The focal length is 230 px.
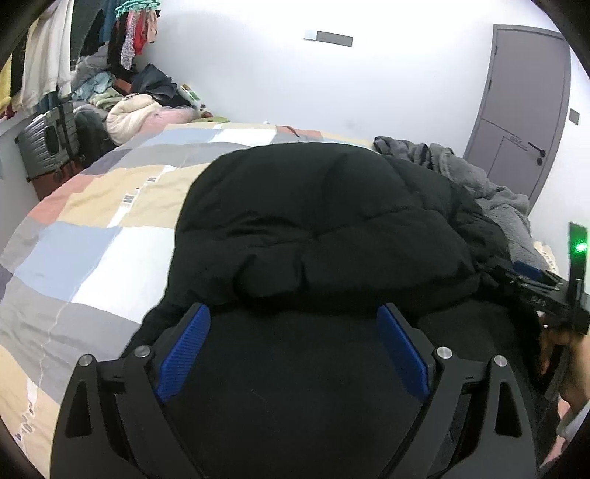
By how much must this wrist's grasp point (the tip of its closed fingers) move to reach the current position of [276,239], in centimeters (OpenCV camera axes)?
(-1.3, -3.8, 5.5)

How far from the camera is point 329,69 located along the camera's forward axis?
1240mm

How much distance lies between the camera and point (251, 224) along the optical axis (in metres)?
0.194

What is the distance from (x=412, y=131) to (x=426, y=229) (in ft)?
5.894

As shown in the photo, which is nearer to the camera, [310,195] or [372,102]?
[310,195]

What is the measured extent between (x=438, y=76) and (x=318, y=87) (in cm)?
99.4

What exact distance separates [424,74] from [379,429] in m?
1.980

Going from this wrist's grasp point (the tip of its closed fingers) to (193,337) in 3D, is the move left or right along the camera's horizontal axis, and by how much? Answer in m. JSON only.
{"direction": "left", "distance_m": 0.045}

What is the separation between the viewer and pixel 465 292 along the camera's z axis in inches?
7.87

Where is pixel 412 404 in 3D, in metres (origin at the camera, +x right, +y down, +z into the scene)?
(0.100, 0.135, 0.133)

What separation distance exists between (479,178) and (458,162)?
79mm

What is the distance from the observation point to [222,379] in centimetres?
15.3

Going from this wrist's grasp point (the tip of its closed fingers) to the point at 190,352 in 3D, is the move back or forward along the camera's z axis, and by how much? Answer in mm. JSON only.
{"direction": "back", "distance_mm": 46}

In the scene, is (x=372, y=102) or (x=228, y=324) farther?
(x=372, y=102)

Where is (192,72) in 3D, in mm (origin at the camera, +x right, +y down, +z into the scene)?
(-757, -1296, 1232)

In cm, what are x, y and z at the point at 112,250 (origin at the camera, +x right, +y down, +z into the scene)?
(-27.4, 1.2, 26.5)

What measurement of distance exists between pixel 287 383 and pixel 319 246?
11.5cm

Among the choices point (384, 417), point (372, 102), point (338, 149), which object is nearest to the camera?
point (384, 417)

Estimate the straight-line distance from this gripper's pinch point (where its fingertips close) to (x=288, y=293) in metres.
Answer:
0.048

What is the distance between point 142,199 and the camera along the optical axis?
35.9 cm

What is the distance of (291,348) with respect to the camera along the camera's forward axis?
0.586 ft

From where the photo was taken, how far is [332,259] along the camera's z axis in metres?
0.178

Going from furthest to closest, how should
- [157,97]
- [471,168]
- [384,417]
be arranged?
[157,97], [471,168], [384,417]

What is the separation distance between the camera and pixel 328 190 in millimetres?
194

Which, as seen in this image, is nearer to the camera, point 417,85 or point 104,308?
point 104,308

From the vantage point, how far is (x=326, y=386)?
153 millimetres

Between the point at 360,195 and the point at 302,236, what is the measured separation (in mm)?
62
